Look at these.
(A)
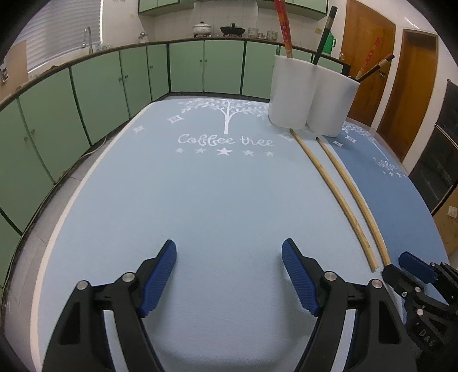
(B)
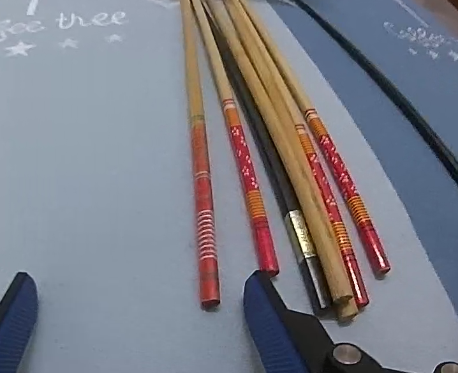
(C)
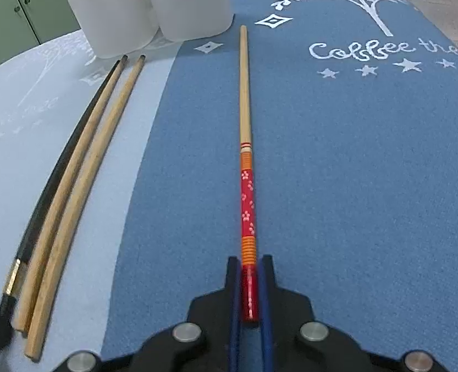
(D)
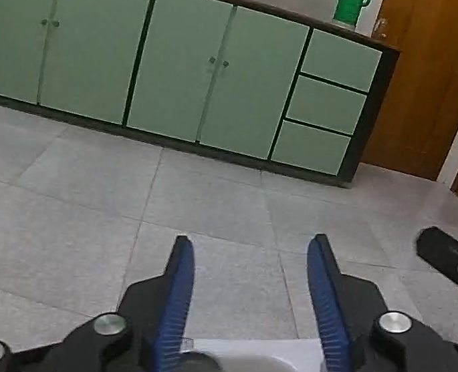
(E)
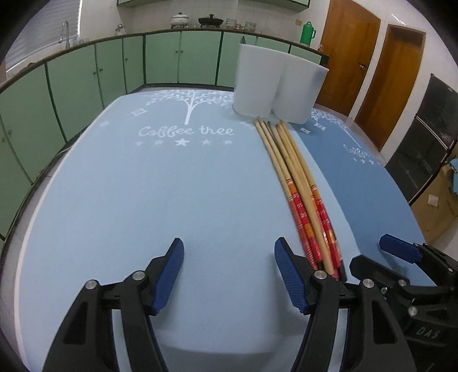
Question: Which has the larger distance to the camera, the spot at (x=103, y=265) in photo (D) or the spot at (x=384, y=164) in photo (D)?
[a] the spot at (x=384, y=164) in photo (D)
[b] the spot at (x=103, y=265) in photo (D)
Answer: a

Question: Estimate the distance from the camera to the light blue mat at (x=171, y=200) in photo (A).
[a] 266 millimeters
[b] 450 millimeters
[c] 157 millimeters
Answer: c

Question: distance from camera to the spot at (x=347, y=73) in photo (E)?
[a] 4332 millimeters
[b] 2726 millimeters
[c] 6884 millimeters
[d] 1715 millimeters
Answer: d

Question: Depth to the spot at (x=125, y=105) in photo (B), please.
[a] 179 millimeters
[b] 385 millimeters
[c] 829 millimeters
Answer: a

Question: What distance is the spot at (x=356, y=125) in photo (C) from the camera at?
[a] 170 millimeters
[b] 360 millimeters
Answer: a

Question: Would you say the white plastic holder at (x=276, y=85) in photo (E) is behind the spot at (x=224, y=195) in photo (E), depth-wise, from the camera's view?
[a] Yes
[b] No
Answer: a

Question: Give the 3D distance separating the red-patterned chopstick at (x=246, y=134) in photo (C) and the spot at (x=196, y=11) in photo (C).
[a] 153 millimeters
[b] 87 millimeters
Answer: a

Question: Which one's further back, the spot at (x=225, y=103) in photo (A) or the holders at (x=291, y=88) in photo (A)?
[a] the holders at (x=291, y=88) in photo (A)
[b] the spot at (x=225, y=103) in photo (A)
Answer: b

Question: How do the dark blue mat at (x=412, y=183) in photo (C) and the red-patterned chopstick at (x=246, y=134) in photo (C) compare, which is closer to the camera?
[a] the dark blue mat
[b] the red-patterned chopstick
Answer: a

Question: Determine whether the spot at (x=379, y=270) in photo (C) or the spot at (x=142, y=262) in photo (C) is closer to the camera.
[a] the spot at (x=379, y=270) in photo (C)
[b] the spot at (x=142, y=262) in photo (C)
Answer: a

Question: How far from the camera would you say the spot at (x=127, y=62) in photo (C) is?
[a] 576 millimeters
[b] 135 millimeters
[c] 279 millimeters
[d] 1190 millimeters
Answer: c

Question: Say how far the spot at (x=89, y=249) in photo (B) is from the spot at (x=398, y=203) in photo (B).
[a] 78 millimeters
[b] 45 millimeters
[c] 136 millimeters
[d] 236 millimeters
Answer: c

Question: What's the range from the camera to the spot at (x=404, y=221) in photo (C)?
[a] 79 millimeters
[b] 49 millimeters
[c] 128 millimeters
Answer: c

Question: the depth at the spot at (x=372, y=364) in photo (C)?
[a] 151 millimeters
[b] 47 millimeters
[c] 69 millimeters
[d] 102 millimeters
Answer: c

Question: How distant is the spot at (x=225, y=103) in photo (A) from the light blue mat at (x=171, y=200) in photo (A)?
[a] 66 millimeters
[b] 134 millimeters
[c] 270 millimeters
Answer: c

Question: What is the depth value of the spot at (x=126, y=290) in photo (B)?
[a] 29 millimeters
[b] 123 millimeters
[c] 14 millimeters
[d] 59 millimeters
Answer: b

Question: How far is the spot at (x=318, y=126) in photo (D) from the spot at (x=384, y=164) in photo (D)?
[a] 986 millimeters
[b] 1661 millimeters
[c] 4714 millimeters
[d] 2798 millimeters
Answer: a

